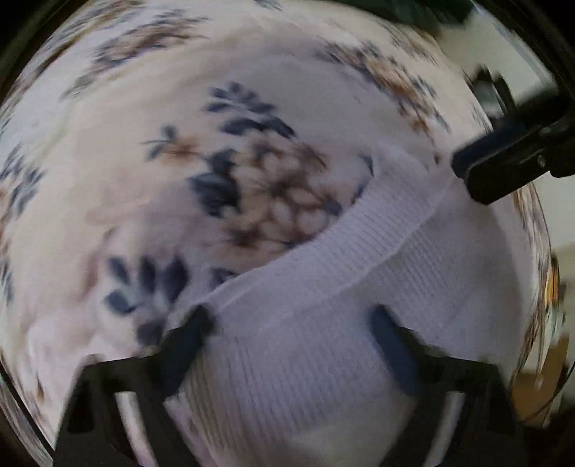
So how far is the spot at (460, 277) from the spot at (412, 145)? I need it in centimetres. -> 12.8 cm
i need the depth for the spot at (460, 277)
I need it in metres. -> 0.144 m
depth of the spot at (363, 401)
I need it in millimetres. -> 105 mm
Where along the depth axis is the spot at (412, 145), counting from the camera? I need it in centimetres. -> 16.8 cm
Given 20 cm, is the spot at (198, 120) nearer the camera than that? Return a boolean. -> true
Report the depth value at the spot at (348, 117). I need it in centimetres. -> 15.8 cm
